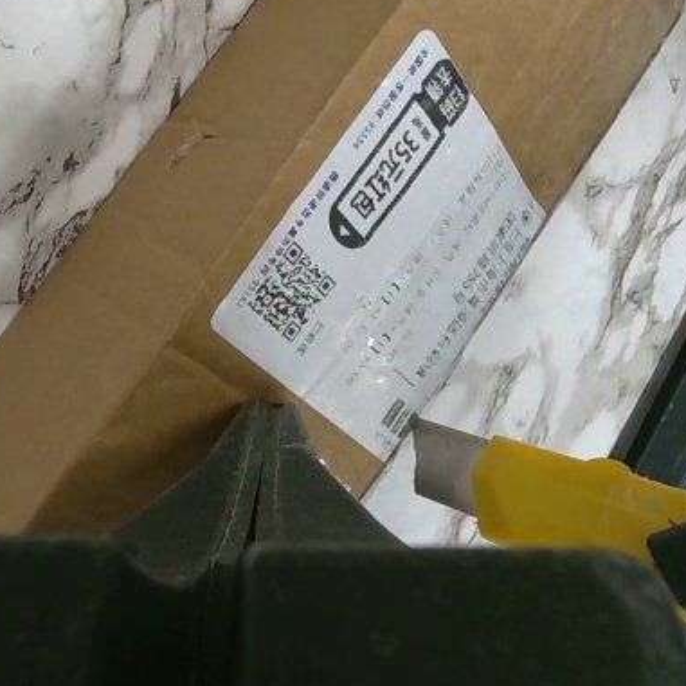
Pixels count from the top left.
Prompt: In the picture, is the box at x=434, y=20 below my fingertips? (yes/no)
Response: No.

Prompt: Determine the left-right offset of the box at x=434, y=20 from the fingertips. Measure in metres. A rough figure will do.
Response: 0.03 metres right or so.

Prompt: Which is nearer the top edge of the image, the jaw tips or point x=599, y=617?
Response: The jaw tips are nearer the top of the image than point x=599, y=617.

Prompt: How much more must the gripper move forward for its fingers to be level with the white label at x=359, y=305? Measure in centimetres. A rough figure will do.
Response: Roughly 2 centimetres.

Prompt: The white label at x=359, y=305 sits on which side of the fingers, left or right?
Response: I'm going with right.

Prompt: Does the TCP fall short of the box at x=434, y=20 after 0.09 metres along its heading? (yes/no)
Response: no

